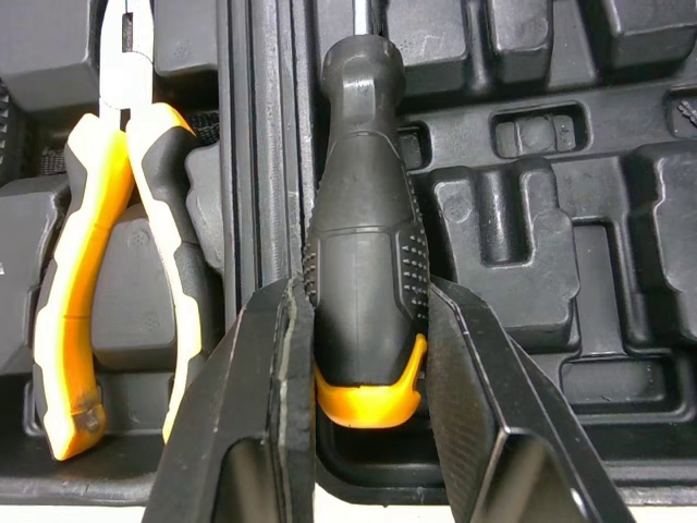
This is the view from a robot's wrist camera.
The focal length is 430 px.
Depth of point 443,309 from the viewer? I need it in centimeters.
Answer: Around 8.0 centimeters.
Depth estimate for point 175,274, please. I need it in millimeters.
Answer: About 116 millimeters from the camera.
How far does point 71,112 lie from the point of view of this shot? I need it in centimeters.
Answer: Close to 14.8 centimeters.
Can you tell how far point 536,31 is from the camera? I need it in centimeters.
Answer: I'd say 11.1 centimeters.
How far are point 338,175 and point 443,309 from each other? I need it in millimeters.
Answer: roughly 37 millimeters
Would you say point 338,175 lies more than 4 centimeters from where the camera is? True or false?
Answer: True
